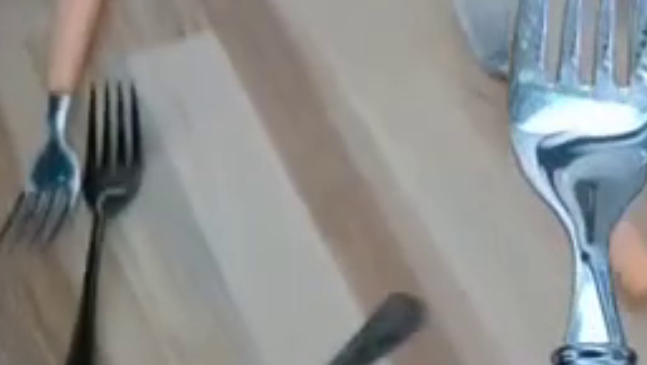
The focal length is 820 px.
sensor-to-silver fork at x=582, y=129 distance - 108 millimeters
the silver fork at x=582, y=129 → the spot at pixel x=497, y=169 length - 270 millimeters
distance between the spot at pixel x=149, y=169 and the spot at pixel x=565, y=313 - 193 millimeters
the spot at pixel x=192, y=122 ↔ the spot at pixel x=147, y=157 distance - 27 millimeters
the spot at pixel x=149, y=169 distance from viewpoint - 390 millimeters
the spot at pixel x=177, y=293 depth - 350 millimeters
